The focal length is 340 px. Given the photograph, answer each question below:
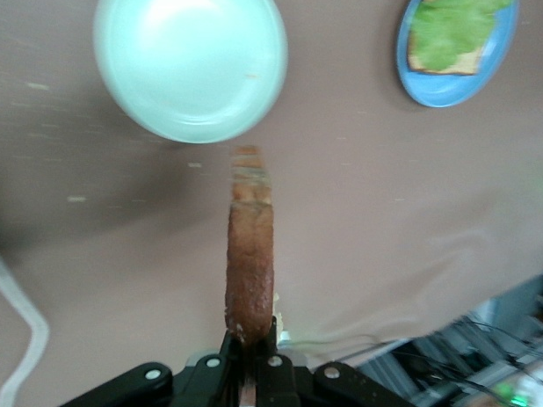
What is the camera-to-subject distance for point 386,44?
0.472 m

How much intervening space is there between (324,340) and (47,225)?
1.859 feet

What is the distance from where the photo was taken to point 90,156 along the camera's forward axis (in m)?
0.412

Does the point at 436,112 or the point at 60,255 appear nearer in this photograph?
the point at 60,255

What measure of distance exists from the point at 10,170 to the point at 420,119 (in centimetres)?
57.1

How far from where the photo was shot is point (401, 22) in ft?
1.487

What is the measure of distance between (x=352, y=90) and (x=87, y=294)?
19.11 inches

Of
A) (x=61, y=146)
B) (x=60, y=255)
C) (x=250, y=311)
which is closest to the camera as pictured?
(x=250, y=311)

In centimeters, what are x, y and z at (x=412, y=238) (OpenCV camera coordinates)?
(28.0, 7.0, 67.1)

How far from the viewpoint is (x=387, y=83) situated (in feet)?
1.636

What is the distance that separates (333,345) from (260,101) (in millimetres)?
560

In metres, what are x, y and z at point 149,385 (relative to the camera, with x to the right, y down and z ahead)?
(-0.037, 0.055, 0.103)

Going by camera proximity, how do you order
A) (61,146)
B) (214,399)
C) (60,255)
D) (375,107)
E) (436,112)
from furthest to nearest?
(436,112), (375,107), (60,255), (61,146), (214,399)

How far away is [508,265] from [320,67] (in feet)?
2.399

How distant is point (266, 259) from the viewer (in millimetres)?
131

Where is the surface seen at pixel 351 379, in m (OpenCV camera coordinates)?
(0.025, 0.055, 0.106)

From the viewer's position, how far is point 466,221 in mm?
702

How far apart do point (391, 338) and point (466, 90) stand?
1.891 feet

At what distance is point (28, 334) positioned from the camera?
0.491 metres

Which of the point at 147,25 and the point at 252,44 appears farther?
the point at 252,44

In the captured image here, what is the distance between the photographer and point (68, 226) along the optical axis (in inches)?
17.33

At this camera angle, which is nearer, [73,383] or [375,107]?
[375,107]

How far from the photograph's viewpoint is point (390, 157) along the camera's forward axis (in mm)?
562
